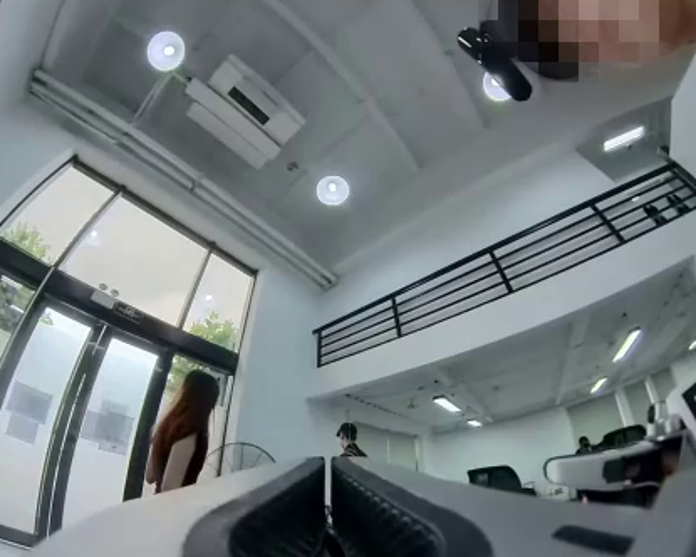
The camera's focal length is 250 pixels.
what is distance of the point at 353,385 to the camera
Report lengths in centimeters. Looks like 345 cm.
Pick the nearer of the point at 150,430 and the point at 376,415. Closer: the point at 150,430
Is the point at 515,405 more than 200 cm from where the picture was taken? Yep.
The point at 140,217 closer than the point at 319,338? Yep.
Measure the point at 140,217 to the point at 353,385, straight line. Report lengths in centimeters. Around 425 cm, point to point.
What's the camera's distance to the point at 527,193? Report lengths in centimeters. Roughly 367 cm.
